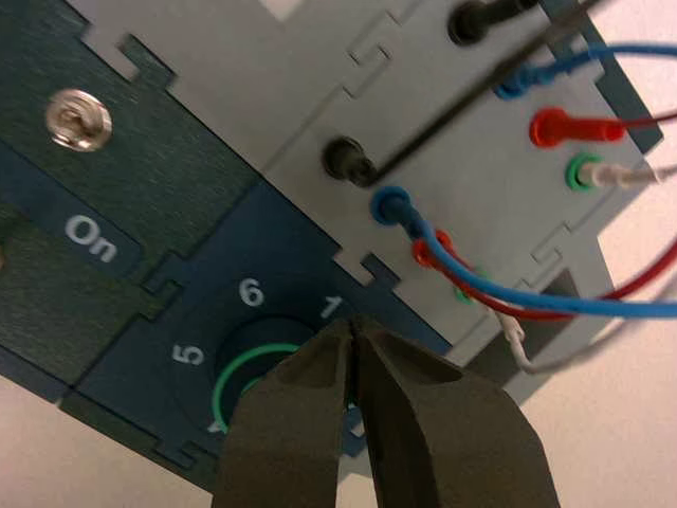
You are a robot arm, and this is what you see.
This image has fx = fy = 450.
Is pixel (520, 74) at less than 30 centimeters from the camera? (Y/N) Y
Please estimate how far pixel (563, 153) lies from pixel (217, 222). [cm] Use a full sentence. In the real scene, pixel (563, 153) and pixel (217, 222) are separated by 12.0 centimeters, point to point.
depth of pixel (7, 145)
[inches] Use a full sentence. The estimated depth of pixel (7, 145) from the camera is 4.9 inches.
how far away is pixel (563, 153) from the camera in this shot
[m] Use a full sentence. From the lens, pixel (563, 153) is about 0.158 meters away.
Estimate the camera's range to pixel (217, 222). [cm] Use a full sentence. In this image, the depth of pixel (217, 222) is roughly 14.2 centimeters.
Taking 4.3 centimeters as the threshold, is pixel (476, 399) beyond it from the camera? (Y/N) Y
